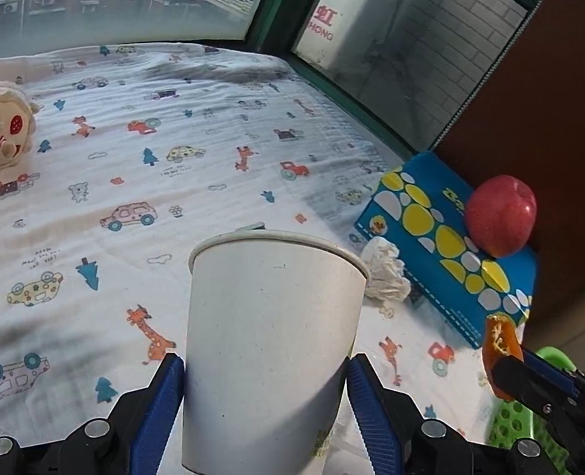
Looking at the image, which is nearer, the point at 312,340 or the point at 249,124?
the point at 312,340

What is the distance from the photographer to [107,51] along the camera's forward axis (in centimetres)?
45.0

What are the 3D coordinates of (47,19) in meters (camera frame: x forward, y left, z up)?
(0.349, 0.359, 0.351)

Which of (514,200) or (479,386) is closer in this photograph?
(514,200)

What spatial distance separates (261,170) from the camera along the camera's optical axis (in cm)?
41.9

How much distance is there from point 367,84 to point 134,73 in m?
0.786

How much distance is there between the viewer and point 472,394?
312mm

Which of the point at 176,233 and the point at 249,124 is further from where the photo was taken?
the point at 249,124

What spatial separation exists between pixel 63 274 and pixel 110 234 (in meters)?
0.057

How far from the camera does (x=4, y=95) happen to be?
0.224 metres

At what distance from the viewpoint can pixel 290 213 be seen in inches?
15.20

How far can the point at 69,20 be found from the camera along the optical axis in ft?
1.254

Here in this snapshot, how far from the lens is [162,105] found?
1.427 feet

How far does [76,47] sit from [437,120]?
1086mm

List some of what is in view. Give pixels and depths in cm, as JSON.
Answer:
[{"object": "white paper cup", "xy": [273, 354], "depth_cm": 10.2}]

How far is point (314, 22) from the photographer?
87.2 cm

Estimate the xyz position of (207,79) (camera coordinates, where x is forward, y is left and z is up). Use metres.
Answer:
(0.536, 0.139, 0.274)

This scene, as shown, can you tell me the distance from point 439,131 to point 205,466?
4.062 feet
